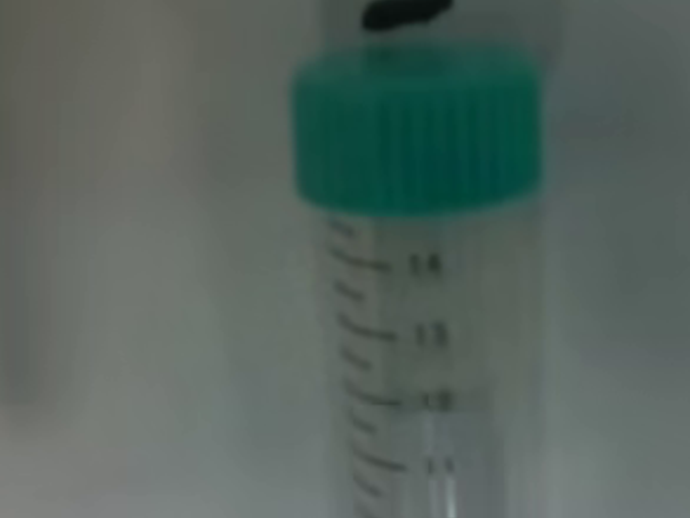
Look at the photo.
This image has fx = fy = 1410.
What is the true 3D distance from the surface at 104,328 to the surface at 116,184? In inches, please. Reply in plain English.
The surface at 116,184 lies at a distance from the surface at 104,328 of about 0.6 inches.

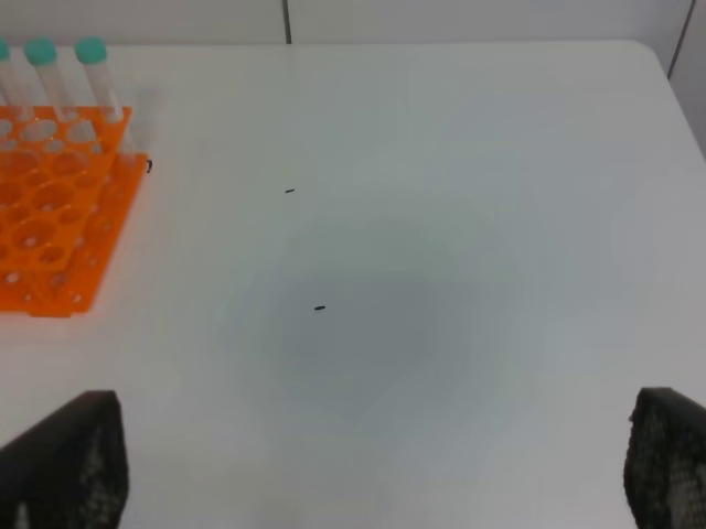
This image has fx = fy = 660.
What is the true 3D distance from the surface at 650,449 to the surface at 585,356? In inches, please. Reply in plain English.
The surface at 585,356 lies at a distance from the surface at 650,449 of about 13.2 inches.

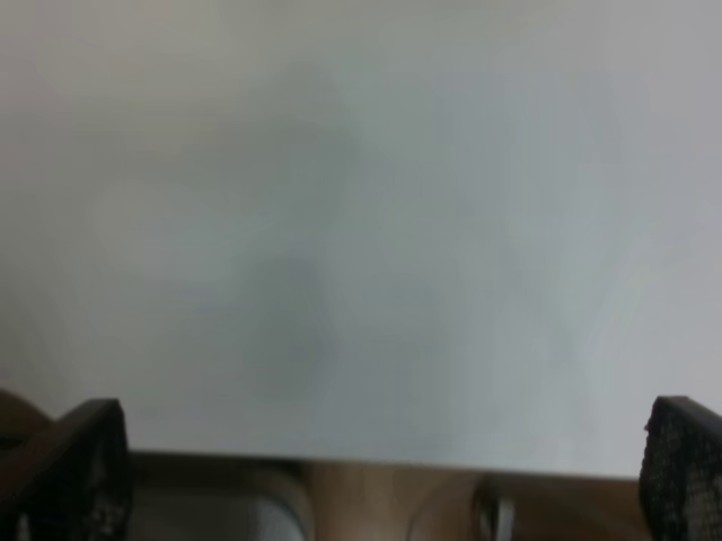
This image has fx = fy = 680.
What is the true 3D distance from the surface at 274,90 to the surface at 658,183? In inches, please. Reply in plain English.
The surface at 658,183 lies at a distance from the surface at 274,90 of about 7.1 inches.

